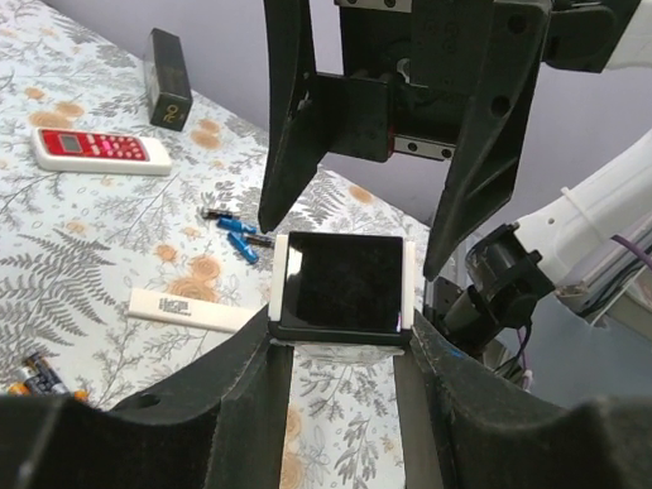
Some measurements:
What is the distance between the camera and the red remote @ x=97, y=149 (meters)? 0.518 meters.
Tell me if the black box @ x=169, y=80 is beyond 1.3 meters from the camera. No.
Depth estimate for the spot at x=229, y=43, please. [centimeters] 75.2 centimeters.
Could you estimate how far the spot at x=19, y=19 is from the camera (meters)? 0.668 meters.
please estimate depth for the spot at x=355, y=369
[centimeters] 48.0 centimeters.
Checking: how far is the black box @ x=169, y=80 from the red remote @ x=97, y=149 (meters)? 0.164 meters.
